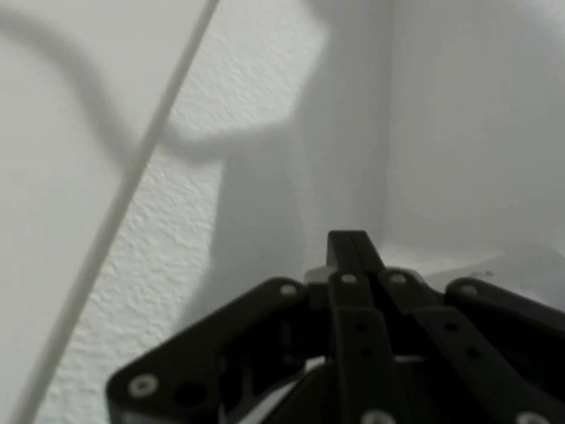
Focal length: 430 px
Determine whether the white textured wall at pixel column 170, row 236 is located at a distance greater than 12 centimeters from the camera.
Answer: yep
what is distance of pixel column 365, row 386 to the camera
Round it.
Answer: 8 centimeters
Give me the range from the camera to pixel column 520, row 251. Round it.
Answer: 18 centimeters
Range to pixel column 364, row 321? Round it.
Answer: 10 centimeters
